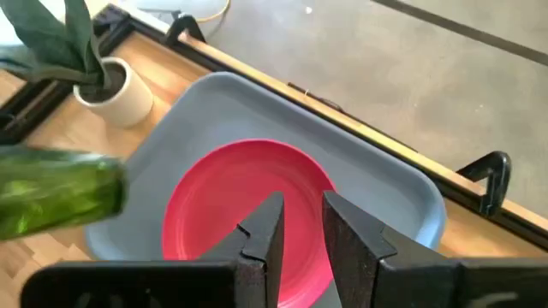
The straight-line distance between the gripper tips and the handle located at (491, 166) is 405mm.
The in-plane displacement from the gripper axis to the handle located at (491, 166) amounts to 291mm to the right and 97mm down.
